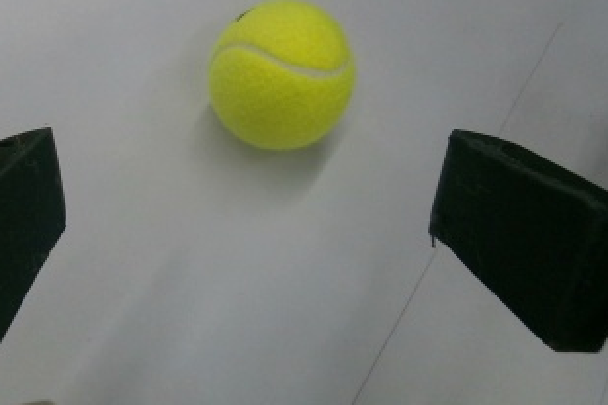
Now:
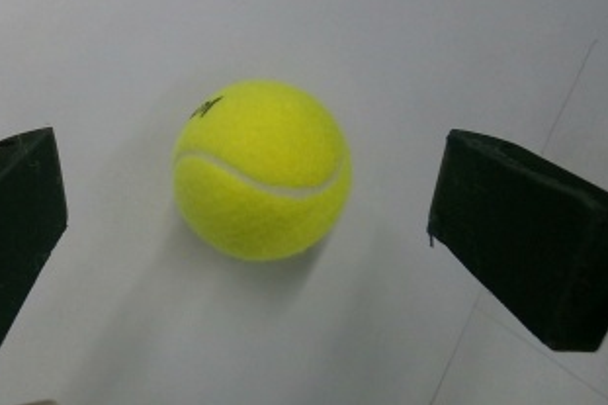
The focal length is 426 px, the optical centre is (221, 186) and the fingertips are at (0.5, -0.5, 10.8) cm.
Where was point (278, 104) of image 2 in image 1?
[299, 7]
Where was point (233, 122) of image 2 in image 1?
[264, 18]
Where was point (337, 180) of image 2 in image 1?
[343, 73]
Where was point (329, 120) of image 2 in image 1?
[338, 28]
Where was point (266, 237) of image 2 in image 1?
[286, 112]
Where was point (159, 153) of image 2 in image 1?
[191, 75]
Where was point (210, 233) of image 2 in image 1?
[239, 112]
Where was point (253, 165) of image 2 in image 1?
[279, 48]
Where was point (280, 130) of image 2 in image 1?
[301, 24]
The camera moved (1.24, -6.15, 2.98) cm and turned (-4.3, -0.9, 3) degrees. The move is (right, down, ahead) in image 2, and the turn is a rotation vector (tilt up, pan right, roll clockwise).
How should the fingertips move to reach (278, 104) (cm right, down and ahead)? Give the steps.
Same point in image 1: (299, 7)
Lens distortion: small
Corrected for the turn = (299, 7) rotated by (4.3, 0.9, -3) degrees = (298, -37)
Disparity in y = -37 − 104 = -141 px
Pixels from centre = -37 − 186 = -223 px
Depth = (focal length × move down − pixels from centre × move ahead) / disparity = (426 × (-6.15) − (-223) × 2.98) / (-141) = (-2619.9 − (-664.54)) / (-141) = -1955.36 / (-141) = 13.9 cm
Right of the camera = (x − centre x) × depth / focal length = (278 − 221) × 13.9 / 426 = 1.9 cm
Down from the camera = (y − centre y) × depth / focal length = (104 − 186) × 13.9 / 426 = -2.7 cm
Offset = (right, down, depth) − fingertips = (1.9, -2.7, 13.9) − (0.5, -0.5, 10.8) = (1.4, -2.2, 3.1) cm
Is that point where the fingertips would close? no
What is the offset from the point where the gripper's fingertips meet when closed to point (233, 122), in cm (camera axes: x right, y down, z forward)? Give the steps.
Same point in image 1: (264, 18)
Lens distortion: small
Corrected for the turn = (264, 18) rotated by (4.3, 0.9, -3) degrees = (262, -23)
Disparity in y = -23 − 122 = -145 px
Pixels from centre = -23 − 186 = -209 px
Depth = (focal length × move down − pixels from centre × move ahead) / disparity = (426 × (-6.15) − (-209) × 2.98) / (-145) = (-2619.9 − (-622.82)) / (-145) = -1997.08 / (-145) = 13.8 cm
Right of the camera = (x − centre x) × depth / focal length = (233 − 221) × 13.8 / 426 = 0.4 cm
Down from the camera = (y − centre y) × depth / focal length = (122 − 186) × 13.8 / 426 = -2.1 cm
Offset = (right, down, depth) − fingertips = (0.4, -2.1, 13.8) − (0.5, -0.5, 10.8) = (-0.1, -1.6, 3.0) cm
Is that point where the fingertips would close? no
